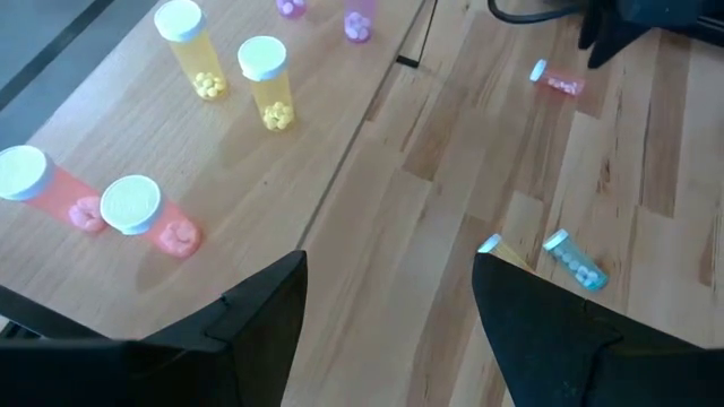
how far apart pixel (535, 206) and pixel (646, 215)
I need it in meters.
around 0.128 m
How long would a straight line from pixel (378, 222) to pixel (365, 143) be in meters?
around 0.098 m
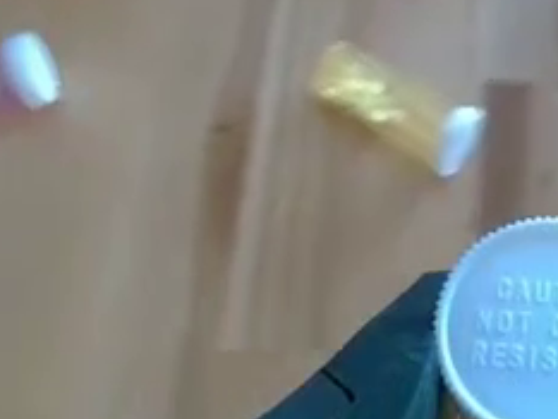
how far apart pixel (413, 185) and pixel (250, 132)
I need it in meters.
around 0.065 m
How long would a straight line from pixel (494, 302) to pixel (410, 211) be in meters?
around 0.207 m
